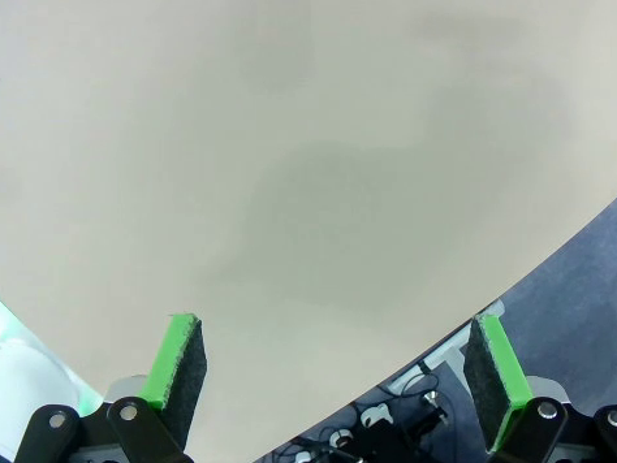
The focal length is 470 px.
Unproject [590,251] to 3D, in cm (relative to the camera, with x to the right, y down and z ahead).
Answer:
(106.9, 8.6, 157.0)

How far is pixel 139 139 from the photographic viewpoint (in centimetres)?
30.4

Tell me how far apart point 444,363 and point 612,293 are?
81.2 cm

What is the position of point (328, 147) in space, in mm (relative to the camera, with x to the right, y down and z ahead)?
(14, -60, 333)

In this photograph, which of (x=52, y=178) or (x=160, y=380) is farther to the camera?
(x=52, y=178)

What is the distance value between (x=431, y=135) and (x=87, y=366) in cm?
33.8

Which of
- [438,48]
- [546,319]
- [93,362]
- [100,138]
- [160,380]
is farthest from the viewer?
[546,319]

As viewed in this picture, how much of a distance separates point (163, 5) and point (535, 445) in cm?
30.7

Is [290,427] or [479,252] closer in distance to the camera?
[479,252]

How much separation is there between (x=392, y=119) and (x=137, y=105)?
0.595ft

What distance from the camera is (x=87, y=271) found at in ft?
1.083

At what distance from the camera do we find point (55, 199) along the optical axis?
306 mm

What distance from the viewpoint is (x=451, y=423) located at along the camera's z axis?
1737 mm

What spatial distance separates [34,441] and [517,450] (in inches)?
3.82

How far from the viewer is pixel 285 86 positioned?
0.311 m

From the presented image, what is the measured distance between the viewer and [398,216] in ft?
1.194

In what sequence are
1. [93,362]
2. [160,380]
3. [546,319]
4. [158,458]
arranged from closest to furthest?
[158,458]
[160,380]
[93,362]
[546,319]

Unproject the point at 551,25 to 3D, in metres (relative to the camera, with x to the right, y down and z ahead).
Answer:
(0.199, -0.171, 0.327)

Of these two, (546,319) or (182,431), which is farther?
(546,319)

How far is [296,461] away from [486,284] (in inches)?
57.81

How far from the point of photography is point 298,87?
313 millimetres

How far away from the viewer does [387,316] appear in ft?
1.302

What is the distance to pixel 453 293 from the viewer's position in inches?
15.82
